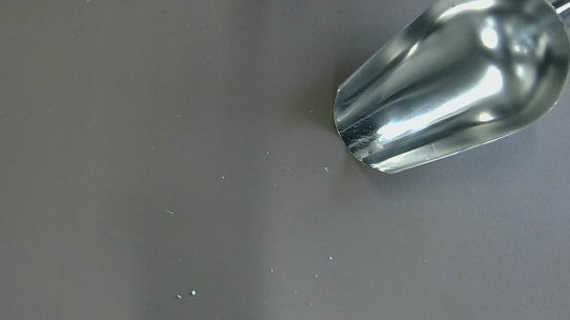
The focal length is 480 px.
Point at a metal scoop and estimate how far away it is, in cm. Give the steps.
Location: (476, 69)
Endpoints: (433, 4), (481, 143)
Span in the image = √((481 - 433)² + (143 - 4)²) = 147 px
Physical span ≈ 9.5 cm
Depth = focal length · physical span / span in the image = 480 · 9.5 / 147 = 31.0 cm
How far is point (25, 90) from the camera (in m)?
0.375
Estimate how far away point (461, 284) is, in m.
0.334
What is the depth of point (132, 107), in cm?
36.6
